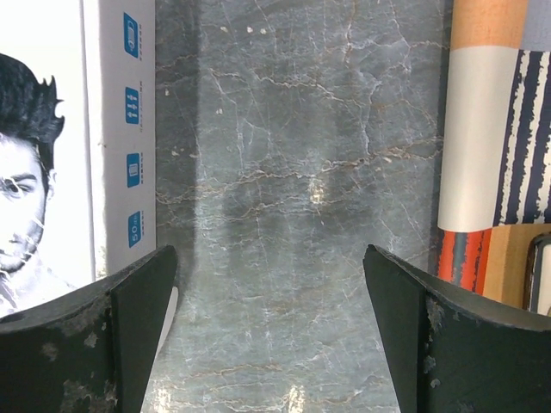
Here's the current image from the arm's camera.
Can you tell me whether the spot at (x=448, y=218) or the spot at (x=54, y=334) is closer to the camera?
spot at (x=54, y=334)
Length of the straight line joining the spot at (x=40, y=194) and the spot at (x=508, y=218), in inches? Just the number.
9.2
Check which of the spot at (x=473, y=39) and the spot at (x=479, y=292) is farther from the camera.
spot at (x=479, y=292)
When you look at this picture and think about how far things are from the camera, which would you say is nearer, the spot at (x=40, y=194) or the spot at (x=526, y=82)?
spot at (x=40, y=194)
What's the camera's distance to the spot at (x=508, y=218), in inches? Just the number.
7.5
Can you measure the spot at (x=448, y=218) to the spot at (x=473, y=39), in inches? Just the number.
3.5
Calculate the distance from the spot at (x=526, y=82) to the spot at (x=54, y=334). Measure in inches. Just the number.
8.8
